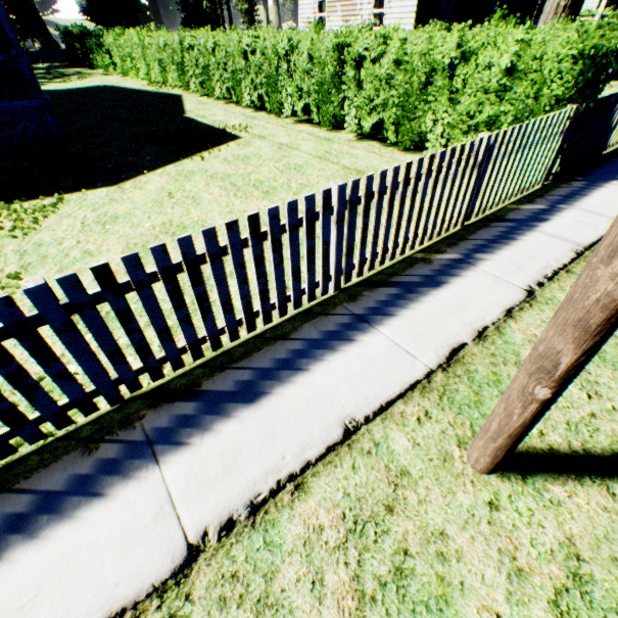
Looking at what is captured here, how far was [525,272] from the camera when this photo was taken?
402 centimetres

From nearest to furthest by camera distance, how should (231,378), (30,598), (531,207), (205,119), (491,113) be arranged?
(30,598), (231,378), (531,207), (491,113), (205,119)

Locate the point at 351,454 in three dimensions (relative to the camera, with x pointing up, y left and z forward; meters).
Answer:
(-1.05, -0.31, 2.35)

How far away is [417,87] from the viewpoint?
278 inches

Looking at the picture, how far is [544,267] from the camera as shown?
4.09 m

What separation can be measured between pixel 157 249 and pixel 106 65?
3049 centimetres

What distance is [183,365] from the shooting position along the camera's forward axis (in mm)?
3004

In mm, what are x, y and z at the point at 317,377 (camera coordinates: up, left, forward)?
(-608, -70, 2880)

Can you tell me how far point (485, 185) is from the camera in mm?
4839

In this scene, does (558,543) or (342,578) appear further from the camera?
(558,543)

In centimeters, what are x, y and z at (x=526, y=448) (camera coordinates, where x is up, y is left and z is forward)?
(-101, -156, 236)

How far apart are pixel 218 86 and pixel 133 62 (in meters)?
11.3

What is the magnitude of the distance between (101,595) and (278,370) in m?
1.80

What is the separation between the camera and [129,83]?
20171 millimetres

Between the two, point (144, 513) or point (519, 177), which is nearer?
point (144, 513)

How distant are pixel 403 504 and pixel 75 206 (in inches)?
281

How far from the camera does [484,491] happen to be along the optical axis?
2147 millimetres

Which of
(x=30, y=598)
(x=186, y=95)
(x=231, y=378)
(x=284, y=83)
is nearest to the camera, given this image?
(x=30, y=598)

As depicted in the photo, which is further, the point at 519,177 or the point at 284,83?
the point at 284,83

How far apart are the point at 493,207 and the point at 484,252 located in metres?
1.56

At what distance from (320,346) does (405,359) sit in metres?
0.79

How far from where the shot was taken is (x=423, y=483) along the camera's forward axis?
219 centimetres

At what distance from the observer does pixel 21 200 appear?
632cm
